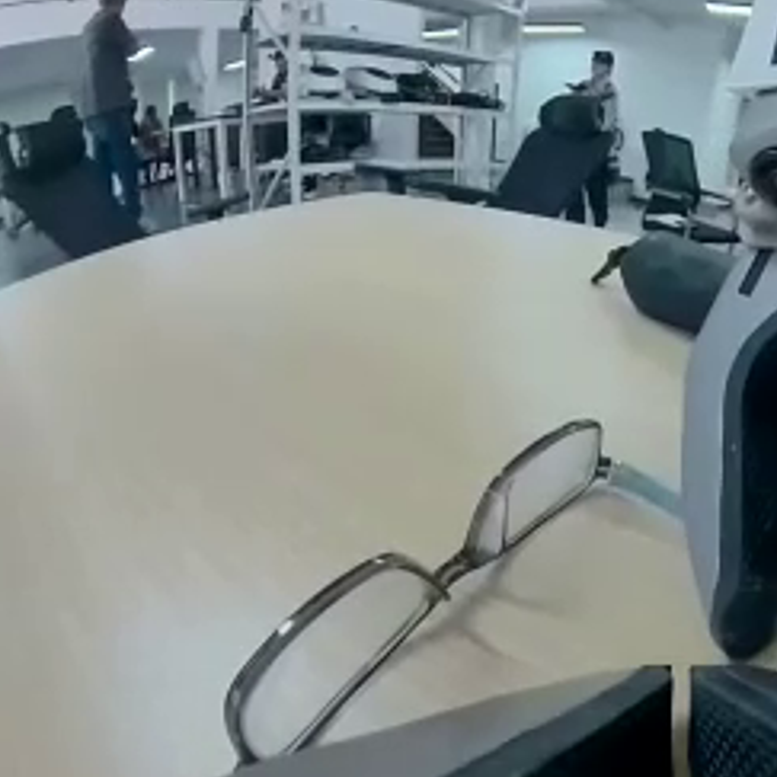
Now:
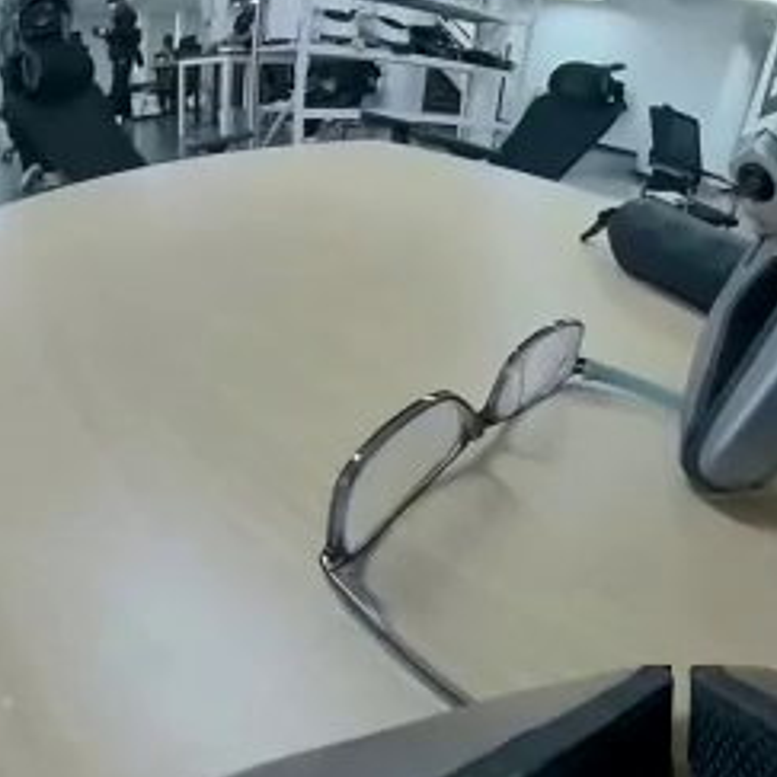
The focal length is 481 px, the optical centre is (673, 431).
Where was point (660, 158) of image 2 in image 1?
[657, 182]
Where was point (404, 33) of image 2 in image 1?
[391, 82]
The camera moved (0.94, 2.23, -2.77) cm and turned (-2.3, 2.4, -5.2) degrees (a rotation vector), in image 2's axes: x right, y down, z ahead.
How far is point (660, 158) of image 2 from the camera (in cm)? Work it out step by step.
Match in image 1: (657, 182)
Lens distortion: too large to triangulate
Estimated depth ~ 291.6 cm
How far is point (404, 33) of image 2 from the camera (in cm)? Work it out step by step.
Match in image 1: (391, 82)
Lens distortion: too large to triangulate
Estimated depth ~ 234.8 cm
